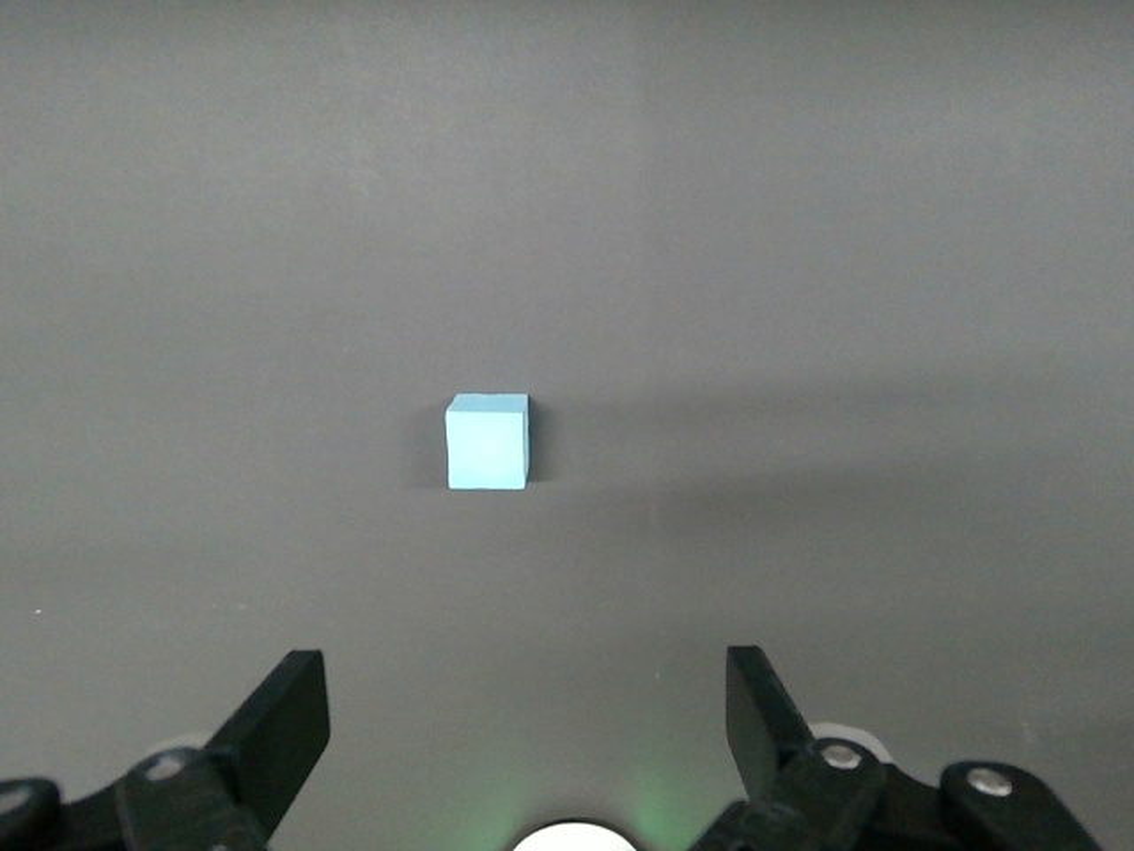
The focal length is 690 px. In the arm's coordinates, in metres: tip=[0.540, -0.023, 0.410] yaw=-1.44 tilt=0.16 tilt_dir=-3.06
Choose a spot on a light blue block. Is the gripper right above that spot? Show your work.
Light blue block: at (486, 424)
Where the gripper would land: (563, 382)
Error right in the picture ≈ -0.057 m
Error up in the picture ≈ -0.020 m
Picture right, in the arm's axes = (cos(yaw), sin(yaw)) = (cos(-1.44), sin(-1.44)) = (0.130, -0.991)
Picture up, in the arm's axes = (-sin(yaw), cos(yaw)) = (0.991, 0.130)
Move = error right × picture right + error up × picture up = -0.057 × (0.130, -0.991) + (-0.020) × (0.991, 0.130) = (-0.027, 0.054) m
New position = tip + move = (0.540, -0.023) + (-0.027, 0.054) = (0.513, 0.031) m
Distance to move = √((-0.027)² + 0.054²) = 0.060 m
Lined up (within 0.02 m)? 0.060 ≥ 0.02, so no
